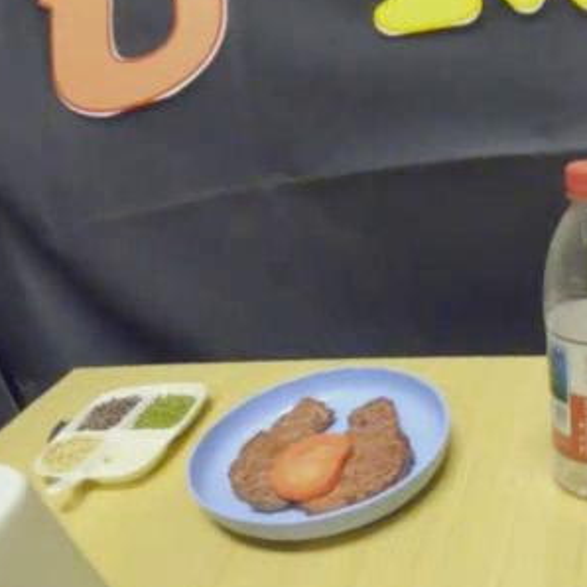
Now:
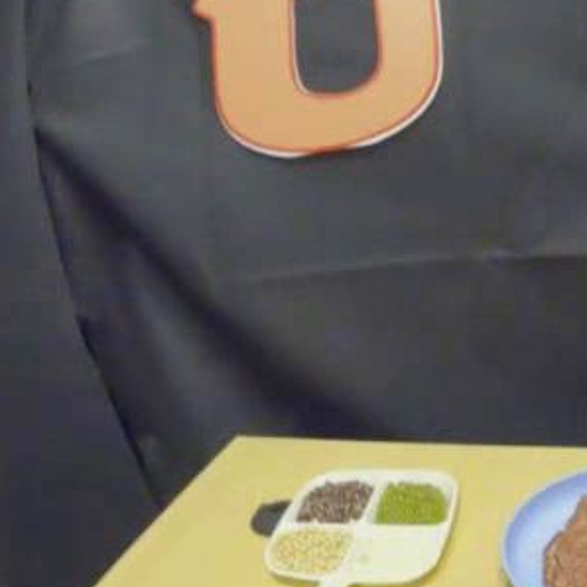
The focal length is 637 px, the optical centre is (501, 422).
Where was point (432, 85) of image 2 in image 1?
[218, 36]
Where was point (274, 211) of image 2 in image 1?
[98, 164]
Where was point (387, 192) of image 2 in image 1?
[190, 135]
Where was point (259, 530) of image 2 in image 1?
[48, 442]
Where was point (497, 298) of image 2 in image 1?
[280, 223]
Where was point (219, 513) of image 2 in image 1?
[31, 431]
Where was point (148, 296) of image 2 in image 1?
[13, 250]
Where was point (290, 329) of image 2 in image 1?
[117, 269]
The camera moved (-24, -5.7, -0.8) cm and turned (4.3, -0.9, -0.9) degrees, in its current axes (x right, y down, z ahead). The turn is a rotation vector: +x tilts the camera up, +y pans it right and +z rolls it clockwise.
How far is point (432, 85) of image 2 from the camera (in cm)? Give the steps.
In image 1: (218, 36)
Lens distortion: too large to triangulate
Estimated depth ≈ 60.1 cm
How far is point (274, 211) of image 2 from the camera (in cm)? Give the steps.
In image 1: (98, 164)
Lens distortion: too large to triangulate
Estimated depth ≈ 68.1 cm
